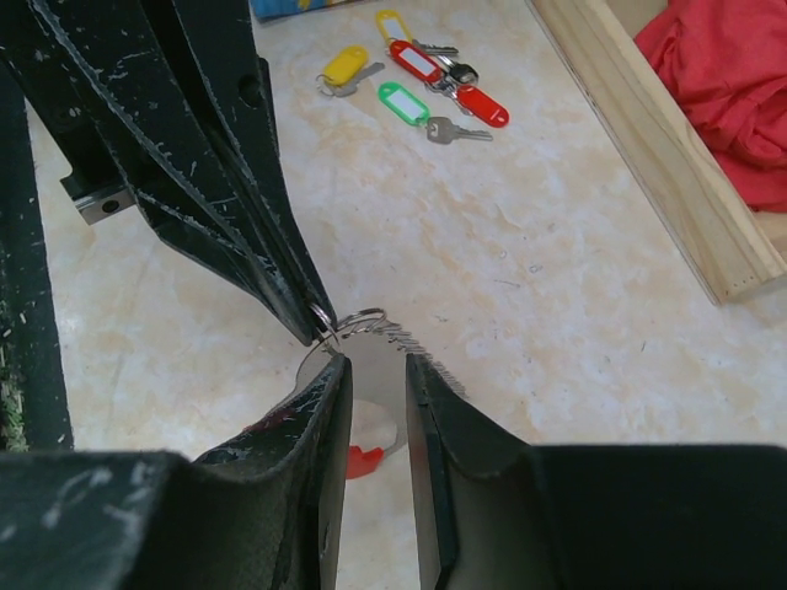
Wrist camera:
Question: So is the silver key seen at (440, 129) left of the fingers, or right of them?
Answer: Right

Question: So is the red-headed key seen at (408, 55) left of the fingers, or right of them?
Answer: Right

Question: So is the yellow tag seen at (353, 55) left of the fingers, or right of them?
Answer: Left

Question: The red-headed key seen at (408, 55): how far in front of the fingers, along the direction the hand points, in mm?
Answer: 325mm

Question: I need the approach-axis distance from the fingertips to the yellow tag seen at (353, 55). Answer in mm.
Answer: 322mm

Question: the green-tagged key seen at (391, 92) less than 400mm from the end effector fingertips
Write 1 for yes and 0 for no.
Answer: 1

